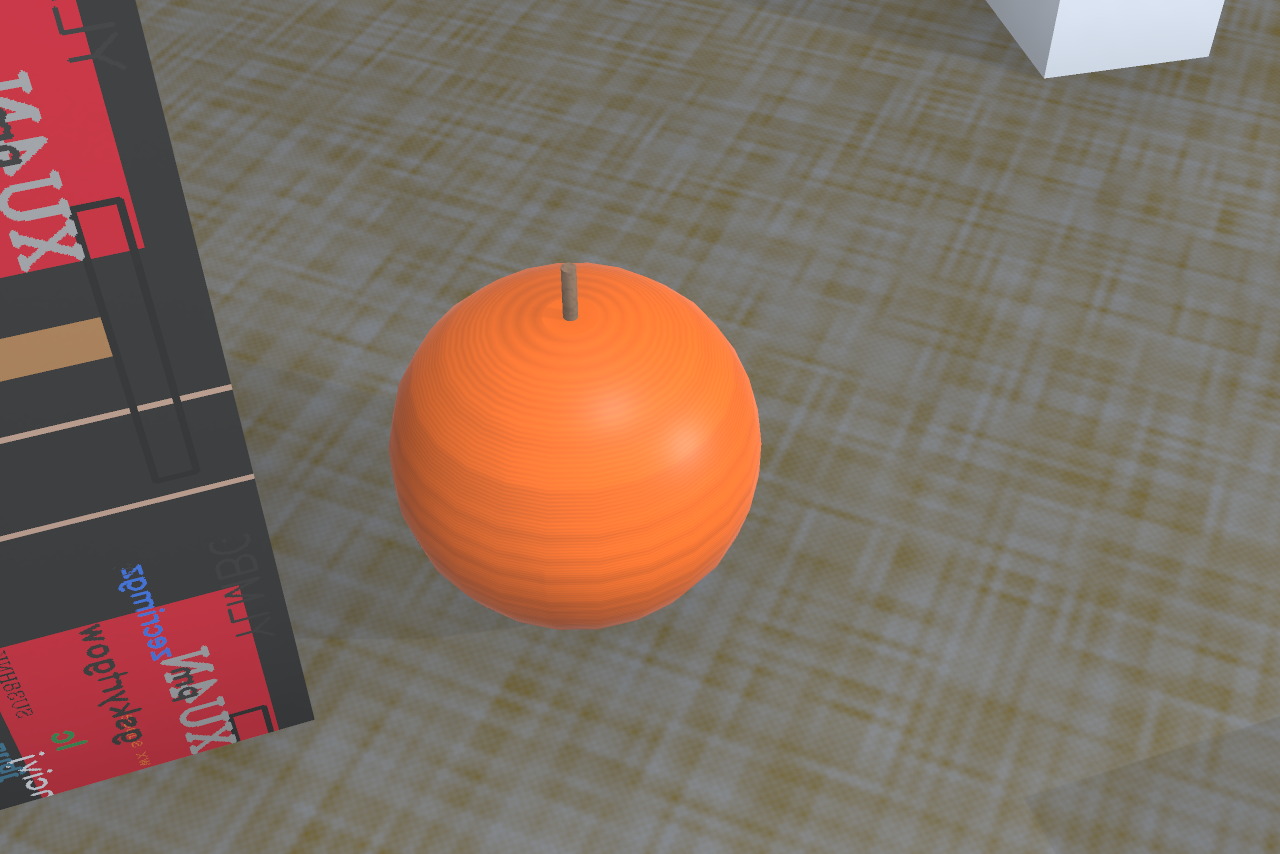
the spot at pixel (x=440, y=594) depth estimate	30 cm
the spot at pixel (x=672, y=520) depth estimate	26 cm
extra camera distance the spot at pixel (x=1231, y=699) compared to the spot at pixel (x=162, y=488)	5 cm
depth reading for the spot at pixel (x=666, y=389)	25 cm
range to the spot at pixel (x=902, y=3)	44 cm
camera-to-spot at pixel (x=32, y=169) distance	19 cm
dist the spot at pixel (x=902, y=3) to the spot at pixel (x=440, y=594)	24 cm
